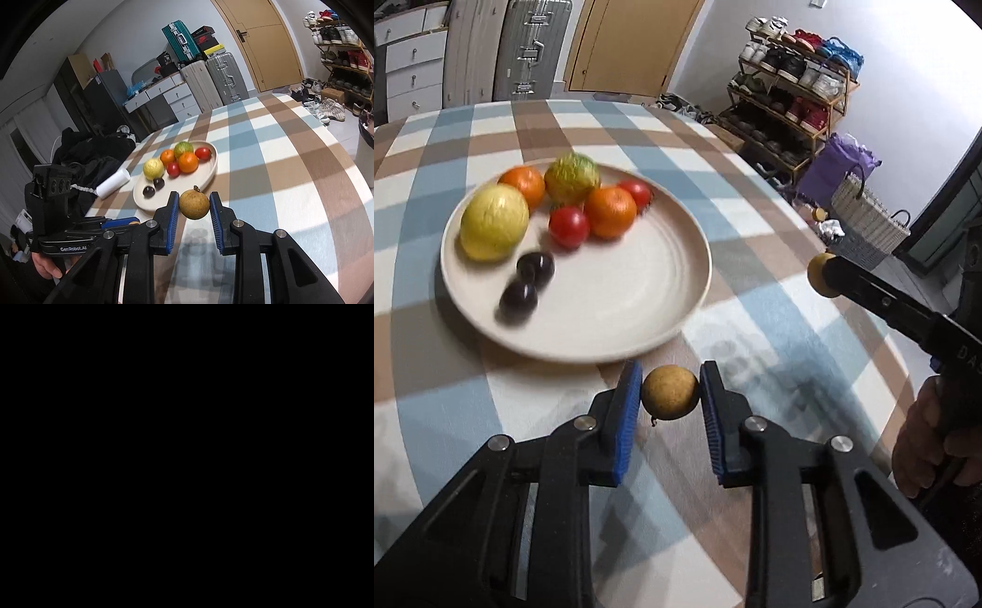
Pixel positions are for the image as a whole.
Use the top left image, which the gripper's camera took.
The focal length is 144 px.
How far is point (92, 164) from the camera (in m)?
0.74
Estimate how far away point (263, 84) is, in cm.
212.5
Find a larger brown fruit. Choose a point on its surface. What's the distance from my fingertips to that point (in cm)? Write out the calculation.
Where the fingertips would meet: at (194, 201), depth ≈ 12.9 cm
Larger brown fruit: at (193, 204), depth ≈ 12.5 cm
Forward = object depth - fingertip depth = 12.5 - 12.9 = -0.4 cm
Right of the fingertips ≈ -0.1 cm
Down from the fingertips ≈ 0.2 cm
Distance = √(forward² + right² + down²) = √((-0.4)² + (-0.1)² + 0.2²) = 0.5 cm
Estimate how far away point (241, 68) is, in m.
1.96
